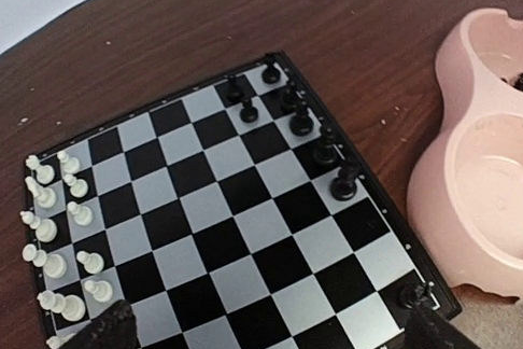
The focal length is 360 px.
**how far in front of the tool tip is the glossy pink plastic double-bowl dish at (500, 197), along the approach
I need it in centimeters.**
about 15.1 centimeters

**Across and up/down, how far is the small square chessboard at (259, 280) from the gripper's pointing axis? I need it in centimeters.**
left: 0.8 centimeters; down: 9.5 centimeters

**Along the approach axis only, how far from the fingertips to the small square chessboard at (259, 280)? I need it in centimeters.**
about 10.7 centimeters

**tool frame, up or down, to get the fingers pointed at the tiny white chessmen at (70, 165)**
down

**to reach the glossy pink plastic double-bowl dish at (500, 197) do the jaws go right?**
yes

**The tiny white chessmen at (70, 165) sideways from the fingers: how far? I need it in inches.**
left: 6.9 inches

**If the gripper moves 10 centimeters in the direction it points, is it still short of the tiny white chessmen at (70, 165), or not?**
yes

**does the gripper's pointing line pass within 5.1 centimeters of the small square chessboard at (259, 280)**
no

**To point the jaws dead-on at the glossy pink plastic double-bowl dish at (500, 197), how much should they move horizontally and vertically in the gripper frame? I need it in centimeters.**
right: 19.0 centimeters; down: 6.4 centimeters

